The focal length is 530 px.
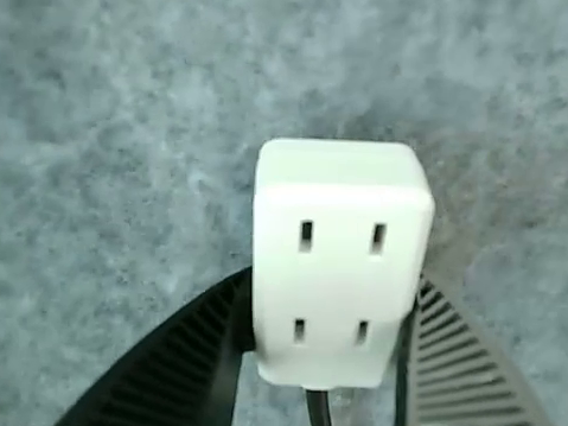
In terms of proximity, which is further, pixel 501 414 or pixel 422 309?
pixel 422 309

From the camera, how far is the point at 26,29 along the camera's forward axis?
9.8cm

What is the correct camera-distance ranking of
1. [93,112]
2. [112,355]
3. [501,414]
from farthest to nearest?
[112,355] > [93,112] > [501,414]

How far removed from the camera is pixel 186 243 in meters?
0.12

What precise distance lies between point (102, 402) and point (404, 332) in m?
0.06

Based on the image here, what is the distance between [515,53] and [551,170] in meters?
0.03

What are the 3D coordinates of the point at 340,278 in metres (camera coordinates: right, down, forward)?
(0.011, 0.012, 0.102)

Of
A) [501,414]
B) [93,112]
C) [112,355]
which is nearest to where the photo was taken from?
[501,414]

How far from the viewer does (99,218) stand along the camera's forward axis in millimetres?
116

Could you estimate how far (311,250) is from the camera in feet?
0.32

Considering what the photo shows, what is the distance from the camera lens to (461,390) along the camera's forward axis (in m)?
0.09

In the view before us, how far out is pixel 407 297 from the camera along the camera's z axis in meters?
0.10

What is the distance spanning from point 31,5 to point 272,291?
0.07 metres

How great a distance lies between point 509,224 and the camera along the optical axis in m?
0.12

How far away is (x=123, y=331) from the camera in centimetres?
12.9

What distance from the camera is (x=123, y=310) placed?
0.415 ft

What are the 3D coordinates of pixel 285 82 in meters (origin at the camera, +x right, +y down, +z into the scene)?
(0.000, -0.025, 0.104)

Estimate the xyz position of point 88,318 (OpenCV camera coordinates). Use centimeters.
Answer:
(-4.6, 2.5, 12.7)

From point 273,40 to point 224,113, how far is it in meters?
0.02

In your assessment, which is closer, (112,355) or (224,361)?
(224,361)

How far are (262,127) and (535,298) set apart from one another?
0.256ft

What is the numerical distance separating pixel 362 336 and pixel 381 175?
0.124ft

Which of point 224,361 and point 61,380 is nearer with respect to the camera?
point 224,361
